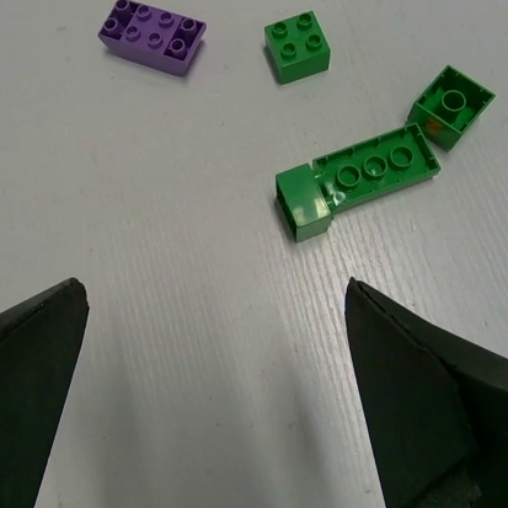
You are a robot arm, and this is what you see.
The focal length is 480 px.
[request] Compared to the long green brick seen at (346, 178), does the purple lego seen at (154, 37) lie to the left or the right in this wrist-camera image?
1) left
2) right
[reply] 1) left
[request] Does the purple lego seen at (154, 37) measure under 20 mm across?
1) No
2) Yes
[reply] 1) No
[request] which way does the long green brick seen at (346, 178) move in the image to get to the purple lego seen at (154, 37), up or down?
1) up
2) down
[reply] 1) up
